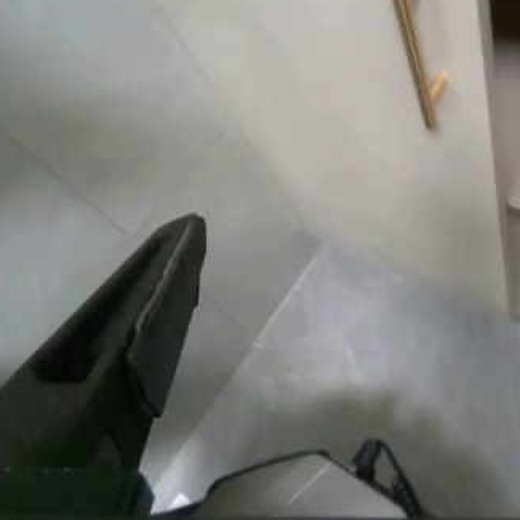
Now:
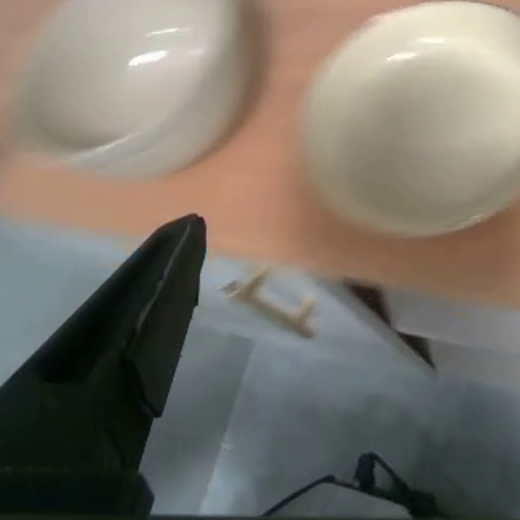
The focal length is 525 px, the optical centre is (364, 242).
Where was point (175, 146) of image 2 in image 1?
out of view
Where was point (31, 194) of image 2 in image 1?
out of view
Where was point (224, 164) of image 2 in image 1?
out of view
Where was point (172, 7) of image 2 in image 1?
out of view
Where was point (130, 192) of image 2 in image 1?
out of view
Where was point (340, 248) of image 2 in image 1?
out of view
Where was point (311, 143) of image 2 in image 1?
out of view
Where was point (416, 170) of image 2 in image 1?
out of view
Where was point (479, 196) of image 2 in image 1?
out of view
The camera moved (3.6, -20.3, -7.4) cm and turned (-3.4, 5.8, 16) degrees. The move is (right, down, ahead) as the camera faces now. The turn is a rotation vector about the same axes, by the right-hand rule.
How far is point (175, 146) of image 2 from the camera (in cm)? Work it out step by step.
Same point in image 1: out of view, so can't triangulate
Estimated depth ≈ 32.3 cm
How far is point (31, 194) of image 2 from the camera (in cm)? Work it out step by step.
Same point in image 1: out of view, so can't triangulate
Estimated depth ≈ 42.1 cm
